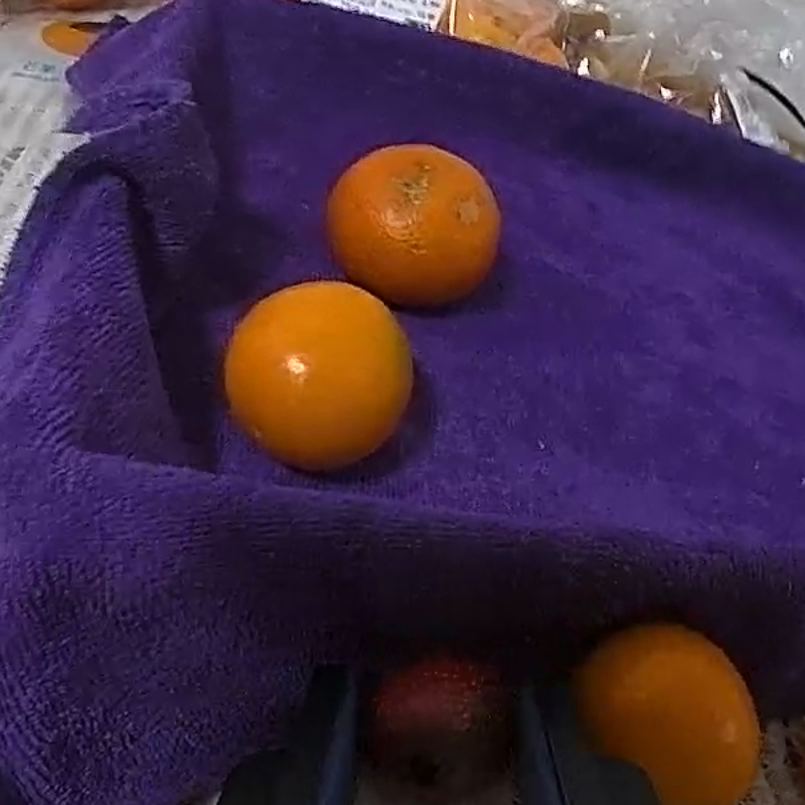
The true width of the little tangerine @ x=317, y=367 is 3.3 cm.
Of the two, the purple terry towel @ x=665, y=415 and the little tangerine @ x=317, y=367, the farther is the purple terry towel.
